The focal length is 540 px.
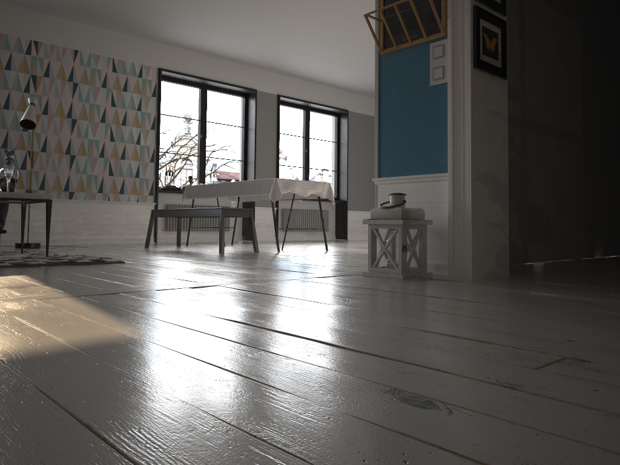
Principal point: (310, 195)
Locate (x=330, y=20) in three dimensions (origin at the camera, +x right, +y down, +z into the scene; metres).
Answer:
(0.27, -2.32, 7.08)

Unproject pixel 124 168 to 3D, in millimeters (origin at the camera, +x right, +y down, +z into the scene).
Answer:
(-2649, -398, 7646)

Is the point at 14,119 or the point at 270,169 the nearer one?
the point at 14,119

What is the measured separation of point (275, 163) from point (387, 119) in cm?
618

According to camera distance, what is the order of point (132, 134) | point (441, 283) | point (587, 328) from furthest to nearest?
point (132, 134)
point (441, 283)
point (587, 328)

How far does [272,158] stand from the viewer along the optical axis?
9.48 m

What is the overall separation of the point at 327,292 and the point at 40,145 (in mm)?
5904

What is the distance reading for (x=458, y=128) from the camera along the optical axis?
3.02 m

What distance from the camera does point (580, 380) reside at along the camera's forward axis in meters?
1.00

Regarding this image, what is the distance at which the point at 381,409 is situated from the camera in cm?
83

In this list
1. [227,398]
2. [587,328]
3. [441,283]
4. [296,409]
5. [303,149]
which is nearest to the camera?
[296,409]

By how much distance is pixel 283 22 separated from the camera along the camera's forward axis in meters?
7.16

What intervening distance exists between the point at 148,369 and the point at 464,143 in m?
2.36

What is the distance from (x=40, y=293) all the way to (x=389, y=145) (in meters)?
2.16

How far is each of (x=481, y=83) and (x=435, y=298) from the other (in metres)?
1.46

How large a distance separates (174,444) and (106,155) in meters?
7.34

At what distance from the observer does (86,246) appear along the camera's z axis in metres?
6.41

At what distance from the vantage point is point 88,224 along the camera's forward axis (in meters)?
7.27

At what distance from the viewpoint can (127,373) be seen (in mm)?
1013

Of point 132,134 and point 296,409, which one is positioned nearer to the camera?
point 296,409

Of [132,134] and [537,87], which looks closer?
[537,87]

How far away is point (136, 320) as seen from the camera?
62.2 inches

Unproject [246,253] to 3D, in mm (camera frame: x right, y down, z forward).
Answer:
(-642, 577, 5380)
